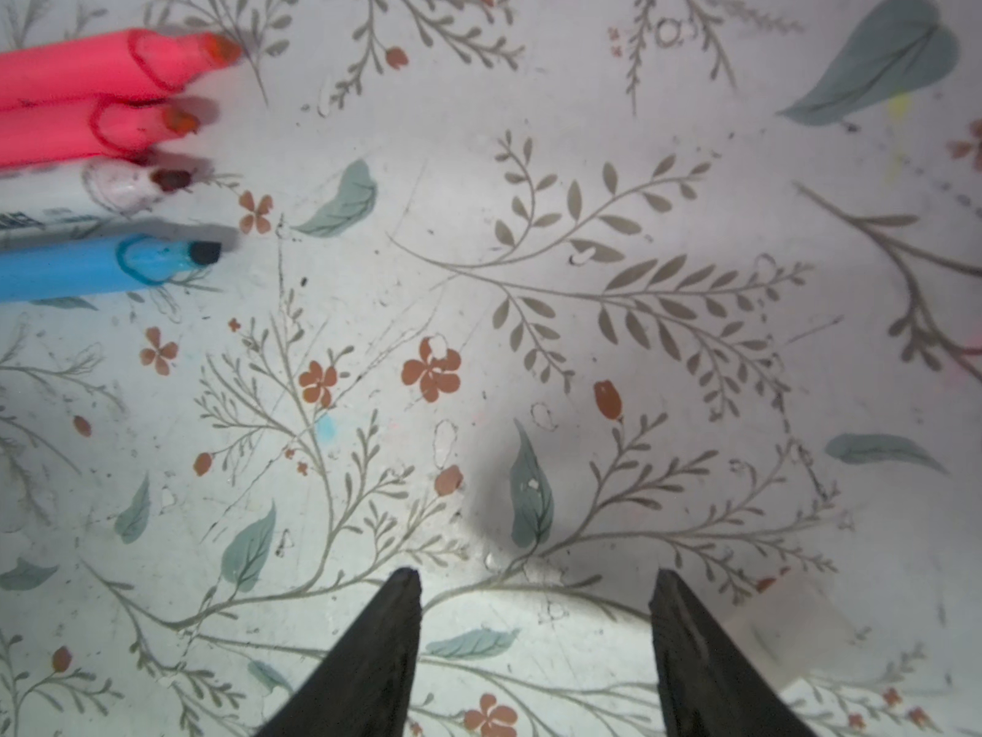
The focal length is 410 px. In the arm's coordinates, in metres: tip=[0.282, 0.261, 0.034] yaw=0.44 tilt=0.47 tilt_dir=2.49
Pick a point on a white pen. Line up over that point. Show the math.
White pen: at (92, 190)
Where the gripper would land: (546, 554)
Gap right in the image ≈ -0.123 m
Gap up in the image ≈ 0.092 m
Image right, in the arm's axes = (cos(yaw), sin(yaw)) = (cos(0.44), sin(0.44)) = (0.905, 0.426)
Image up, in the arm's axes = (-sin(yaw), cos(yaw)) = (-0.426, 0.905)
Move = gap right · image right + gap up · image up = -0.123 · (0.905, 0.426) + 0.092 · (-0.426, 0.905) = (-0.151, 0.031) m
New position = tip + move = (0.282, 0.261) + (-0.151, 0.031) = (0.131, 0.292) m
Length of the move = √((-0.151)² + 0.031²) = 0.154 m
Lined up before moving (within 0.02 m)? 0.154 ≥ 0.02, so no
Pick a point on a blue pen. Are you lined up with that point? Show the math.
Blue pen: at (129, 262)
Where the gripper would land: (546, 554)
Gap right in the image ≈ -0.115 m
Gap up in the image ≈ 0.075 m
Image right, in the arm's axes = (cos(yaw), sin(yaw)) = (cos(0.44), sin(0.44)) = (0.905, 0.426)
Image up, in the arm's axes = (-sin(yaw), cos(yaw)) = (-0.426, 0.905)
Move = gap right · image right + gap up · image up = -0.115 · (0.905, 0.426) + 0.075 · (-0.426, 0.905) = (-0.136, 0.019) m
New position = tip + move = (0.282, 0.261) + (-0.136, 0.019) = (0.146, 0.280) m
Length of the move = √((-0.136)² + 0.019²) = 0.137 m
Lined up (within 0.02 m)? 0.137 ≥ 0.02, so no
